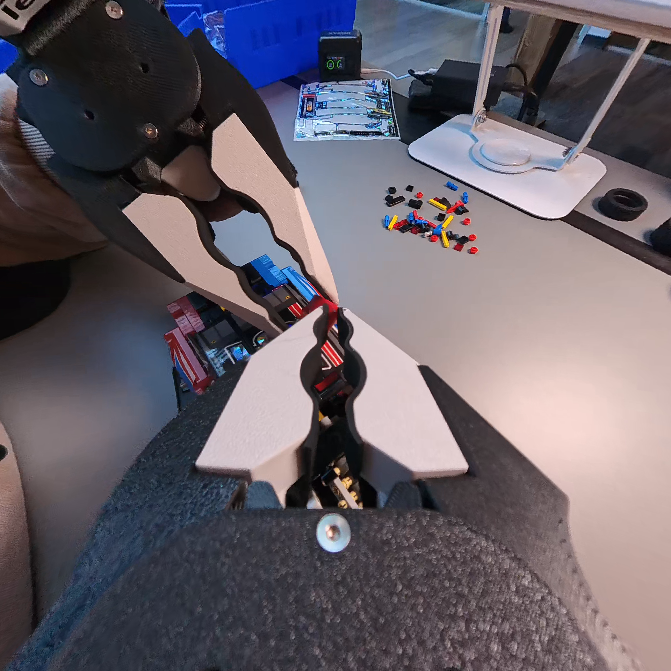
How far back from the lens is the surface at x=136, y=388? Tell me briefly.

About 23.4 cm.

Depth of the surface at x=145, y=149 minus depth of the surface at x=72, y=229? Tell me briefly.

Looks like -10.8 cm.

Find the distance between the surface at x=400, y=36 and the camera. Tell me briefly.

It's 261.5 cm away.

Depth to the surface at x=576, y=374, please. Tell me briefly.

That's 23.4 cm.

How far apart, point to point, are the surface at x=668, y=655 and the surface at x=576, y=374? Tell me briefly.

Roughly 16.4 cm.

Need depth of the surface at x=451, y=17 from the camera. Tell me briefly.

288.8 cm.

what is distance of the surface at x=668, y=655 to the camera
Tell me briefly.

Somewhere near 15.3 cm.

